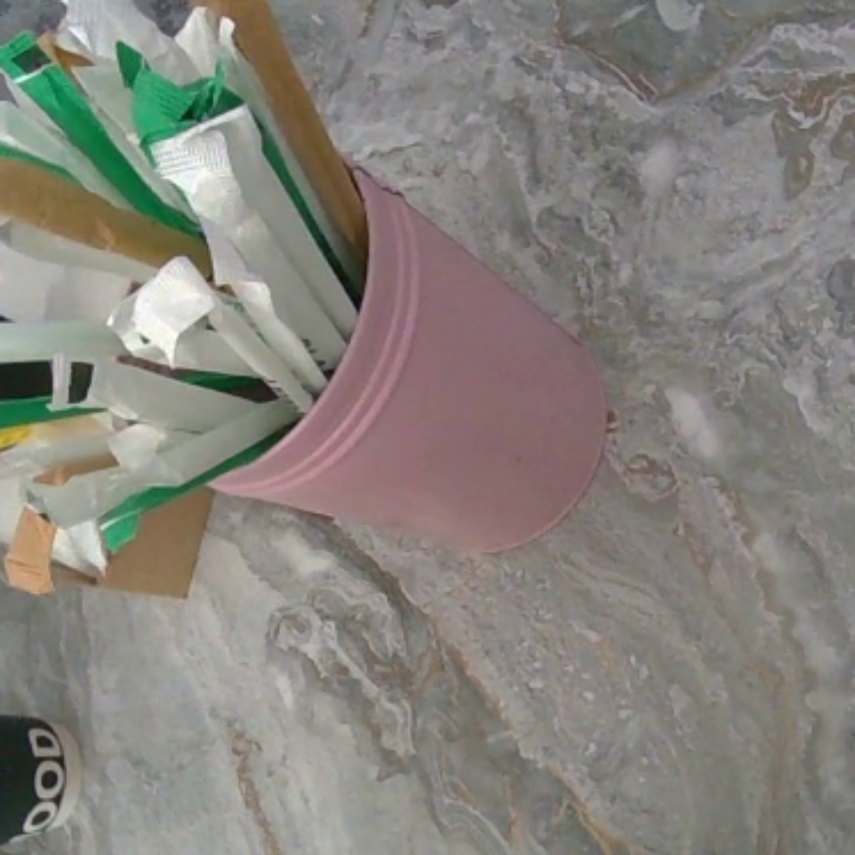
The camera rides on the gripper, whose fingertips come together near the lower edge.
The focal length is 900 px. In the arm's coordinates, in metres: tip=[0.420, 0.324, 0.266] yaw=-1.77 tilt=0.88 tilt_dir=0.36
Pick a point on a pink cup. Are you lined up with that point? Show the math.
Pink cup: pixel (455, 432)
Spot straight below the gripper: (833, 779)
Offset right in the picture ≈ -0.080 m
Offset up in the picture ≈ 0.108 m
Picture right, in the arm's axes = (cos(yaw), sin(yaw)) = (cos(-1.77), sin(-1.77)) = (-0.198, -0.980)
Picture up, in the arm's axes = (-sin(yaw), cos(yaw)) = (0.980, -0.198)
Move = offset right · picture right + offset up · picture up = -0.080 · (-0.198, -0.980) + 0.108 · (0.980, -0.198) = (0.122, 0.057) m
Goal = tip + move = (0.420, 0.324) + (0.122, 0.057) = (0.542, 0.381) m
Length of the move = √(0.122² + 0.057²) = 0.135 m
Lined up (within 0.02 m)? 0.135 ≥ 0.02, so no
